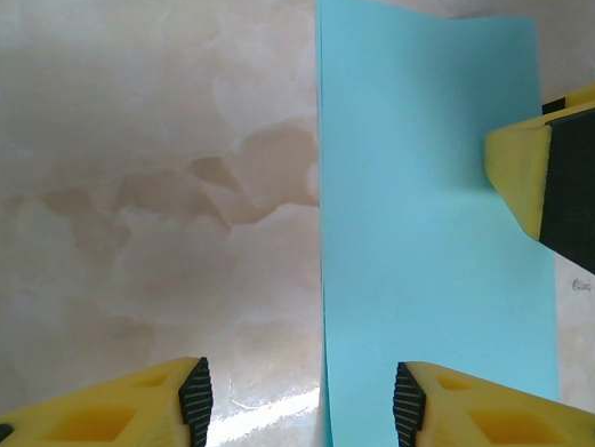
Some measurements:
From where the picture was taken, the spot at pixel x=443, y=81 is about 16.4 centimetres away.
Of the spot at pixel x=19, y=415 and the spot at pixel x=256, y=169, the one in front from the camera's view is the spot at pixel x=19, y=415.
By my estimate, the spot at pixel x=363, y=74 is 14.8 centimetres from the camera.
The picture puts the spot at pixel x=141, y=348 at a depth of 11.7 centimetres.
The spot at pixel x=531, y=136 is at a depth of 12.8 centimetres.
